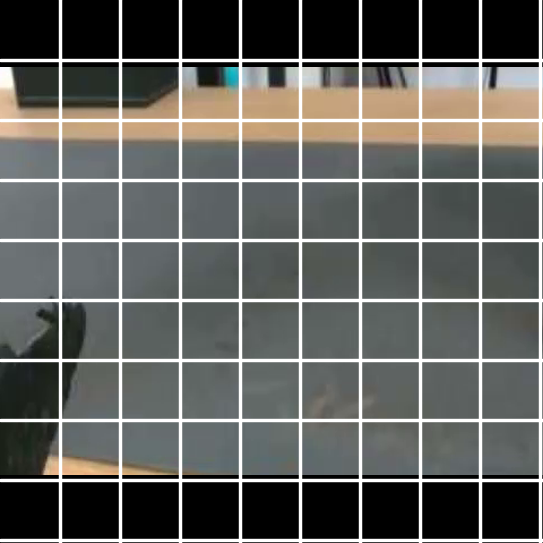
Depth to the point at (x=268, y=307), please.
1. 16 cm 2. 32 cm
2
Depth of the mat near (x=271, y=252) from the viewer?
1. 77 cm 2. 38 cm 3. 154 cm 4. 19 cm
2
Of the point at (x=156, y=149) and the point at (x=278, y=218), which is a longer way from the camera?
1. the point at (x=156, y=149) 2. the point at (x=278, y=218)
1
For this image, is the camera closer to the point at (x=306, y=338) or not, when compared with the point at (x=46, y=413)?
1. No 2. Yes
1
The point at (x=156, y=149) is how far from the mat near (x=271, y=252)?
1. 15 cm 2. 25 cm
2
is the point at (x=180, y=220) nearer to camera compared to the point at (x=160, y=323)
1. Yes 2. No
2
